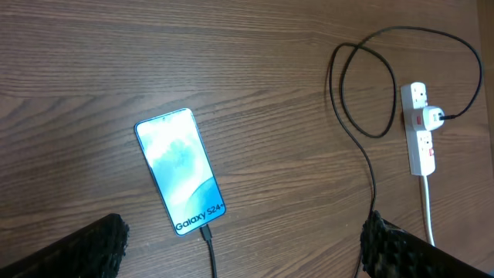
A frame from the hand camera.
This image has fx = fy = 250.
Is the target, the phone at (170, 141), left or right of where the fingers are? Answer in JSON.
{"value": "left"}

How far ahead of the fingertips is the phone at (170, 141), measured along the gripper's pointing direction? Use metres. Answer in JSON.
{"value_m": 0.221}

